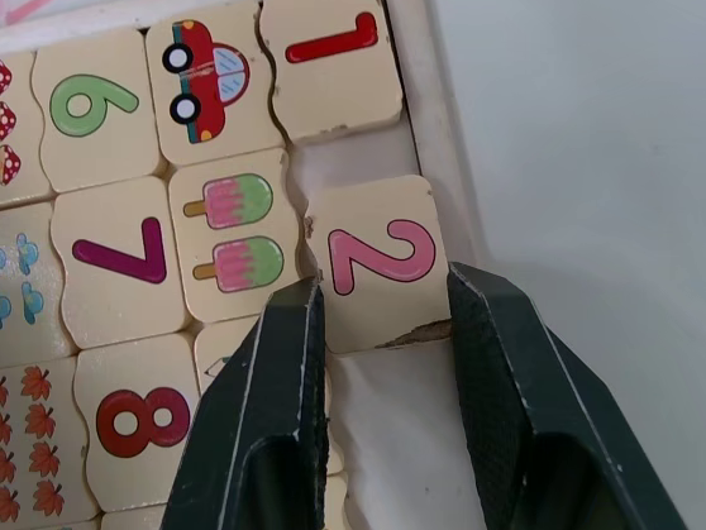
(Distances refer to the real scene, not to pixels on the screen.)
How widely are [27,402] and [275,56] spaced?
99 millimetres

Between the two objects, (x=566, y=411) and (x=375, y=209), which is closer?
(x=566, y=411)

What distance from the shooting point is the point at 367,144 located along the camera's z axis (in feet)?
0.388

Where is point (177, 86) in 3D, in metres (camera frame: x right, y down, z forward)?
(-0.041, -0.042, 0.116)

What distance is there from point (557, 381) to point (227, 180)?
0.269 feet

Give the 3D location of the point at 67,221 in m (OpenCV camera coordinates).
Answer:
(-0.067, -0.010, 0.115)

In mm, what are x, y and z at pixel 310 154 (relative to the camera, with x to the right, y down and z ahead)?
(-10, -26, 119)

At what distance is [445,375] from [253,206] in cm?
5.8

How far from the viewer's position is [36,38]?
120mm

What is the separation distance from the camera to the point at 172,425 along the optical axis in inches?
4.38

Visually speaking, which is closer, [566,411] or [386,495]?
[566,411]

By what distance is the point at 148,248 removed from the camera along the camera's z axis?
0.374 feet

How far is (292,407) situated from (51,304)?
82 millimetres

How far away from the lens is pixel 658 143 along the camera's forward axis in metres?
0.120

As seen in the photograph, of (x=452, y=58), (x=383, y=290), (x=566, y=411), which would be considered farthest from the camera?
(x=452, y=58)

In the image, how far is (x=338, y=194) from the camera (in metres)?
0.107

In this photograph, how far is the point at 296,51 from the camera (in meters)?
0.114

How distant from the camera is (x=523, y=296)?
0.081 metres

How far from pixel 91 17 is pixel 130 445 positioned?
0.343ft

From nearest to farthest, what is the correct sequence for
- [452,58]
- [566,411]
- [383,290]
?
[566,411] < [383,290] < [452,58]

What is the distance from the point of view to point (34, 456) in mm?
113
